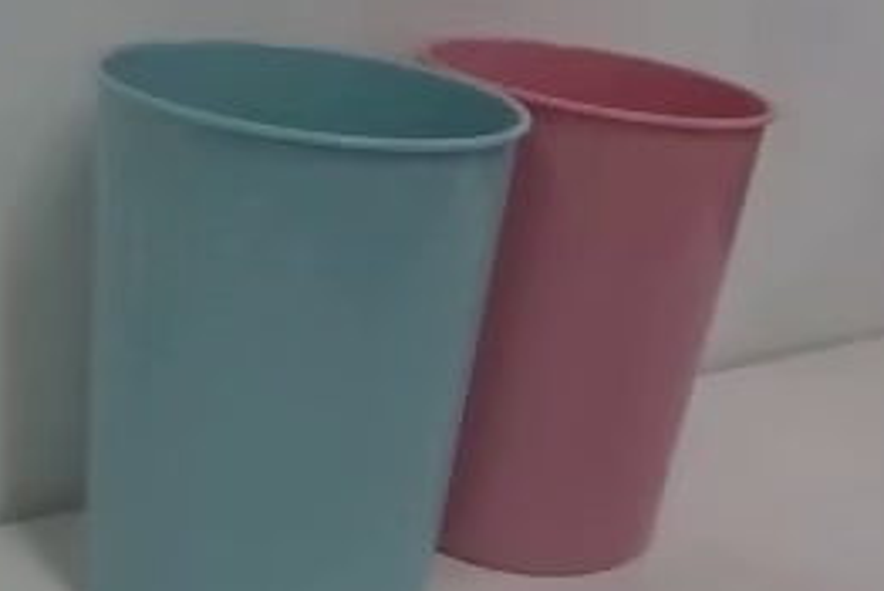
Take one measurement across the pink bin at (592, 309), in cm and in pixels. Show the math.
True size ≈ 25.4 cm
Opposite edges: (597, 52), (597, 569)
Apparent size = 569 − 52 = 517 px
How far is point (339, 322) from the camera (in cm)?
45.3
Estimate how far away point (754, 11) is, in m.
0.772
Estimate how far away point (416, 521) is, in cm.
51.9
